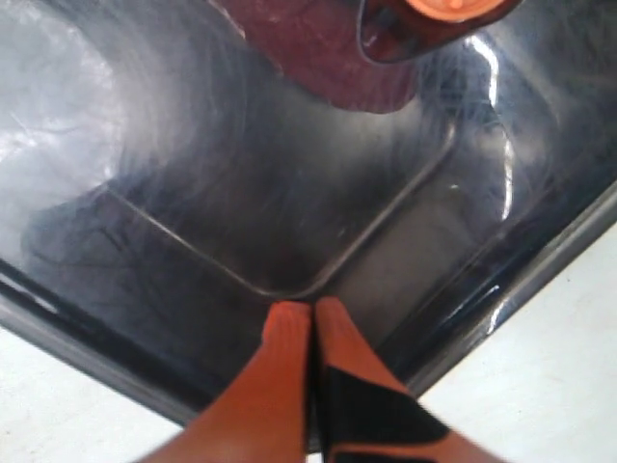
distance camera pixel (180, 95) 15.3 cm.
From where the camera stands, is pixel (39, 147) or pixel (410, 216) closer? Pixel (39, 147).
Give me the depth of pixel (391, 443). 6.1 cm.
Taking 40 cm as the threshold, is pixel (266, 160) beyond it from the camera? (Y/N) N.
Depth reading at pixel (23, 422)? 18.4 cm.
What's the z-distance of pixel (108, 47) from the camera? 14.6 cm.
